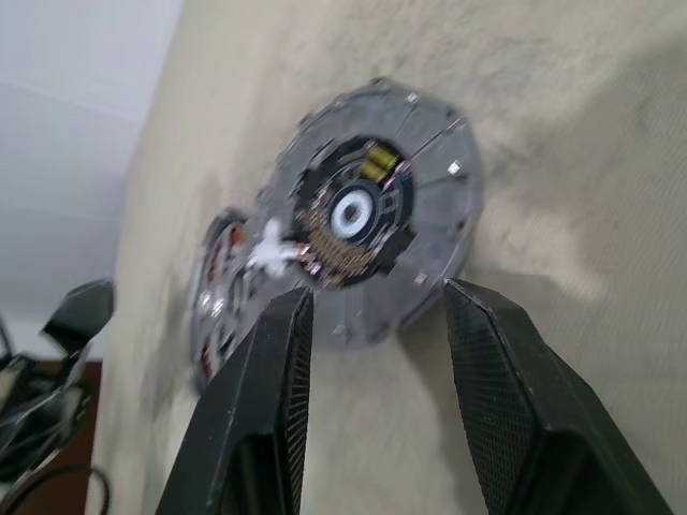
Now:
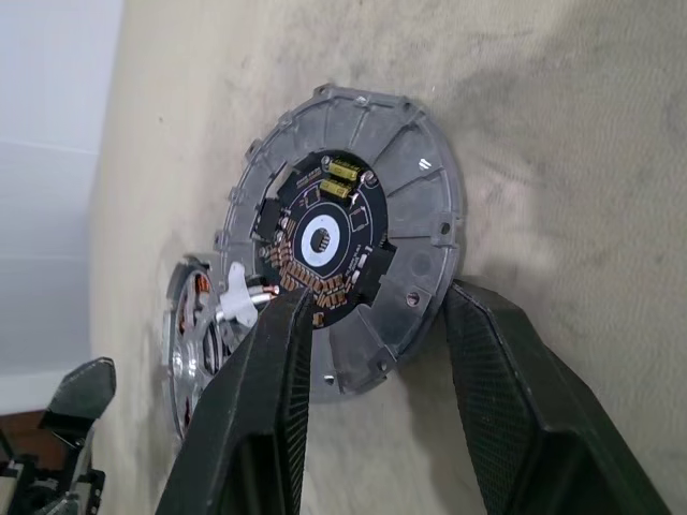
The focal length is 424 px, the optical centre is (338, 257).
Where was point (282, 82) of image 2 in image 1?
[332, 66]
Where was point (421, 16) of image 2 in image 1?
[461, 19]
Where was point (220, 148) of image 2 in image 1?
[265, 122]
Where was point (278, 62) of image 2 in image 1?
[330, 48]
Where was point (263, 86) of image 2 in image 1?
[313, 68]
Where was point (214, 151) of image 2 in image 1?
[259, 124]
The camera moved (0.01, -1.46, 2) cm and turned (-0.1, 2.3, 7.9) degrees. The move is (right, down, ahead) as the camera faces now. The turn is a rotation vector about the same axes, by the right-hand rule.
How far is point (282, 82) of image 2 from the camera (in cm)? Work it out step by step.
In image 1: (332, 66)
Lens distortion: small
With the camera's turn undone = (332, 66) rotated by (0.1, -2.3, -7.9) degrees = (289, 68)
Shift in y = 68 - 82 = -14 px
Pixels from centre = 68 - 257 = -189 px
Depth = (focal length · move down - pixels from centre · move ahead) / shift = (424 · (-1.46) - (-189) · 2) / (-14) = (-619.04 - (-378)) / (-14) = -241.04 / (-14) = 17.2 cm
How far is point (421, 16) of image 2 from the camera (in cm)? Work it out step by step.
In image 1: (461, 19)
Lens distortion: small
With the camera's turn undone = (461, 19) rotated by (0.1, -2.3, -7.9) degrees = (409, 7)
Shift in x = 409 - 421 = -12 px
Pixels from centre = 409 - 338 = 71 px
Depth = (focal length · move right - pixels from centre · move ahead) / shift = (424 · 0.01 - 71 · 2) / (-12) = (4.24 - 142) / (-12) = -137.76 / (-12) = 11.5 cm
